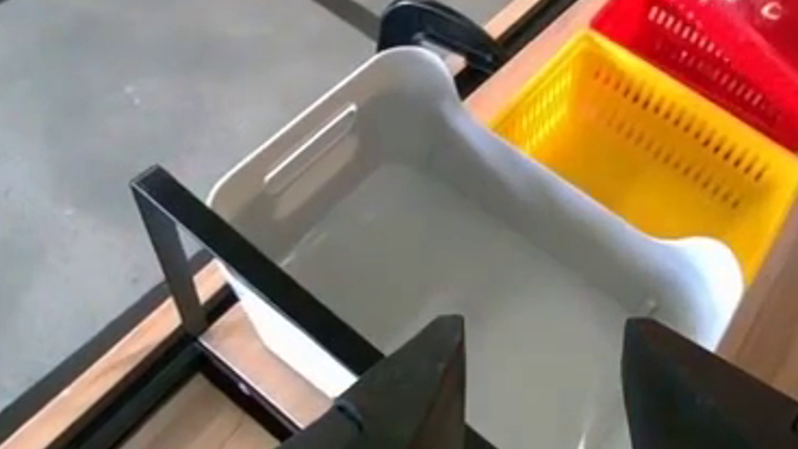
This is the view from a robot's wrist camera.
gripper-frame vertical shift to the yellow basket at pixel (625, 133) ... down: 4.3 centimetres
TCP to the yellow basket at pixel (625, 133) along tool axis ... 36.2 centimetres
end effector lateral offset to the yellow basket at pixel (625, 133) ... right: 7.6 centimetres
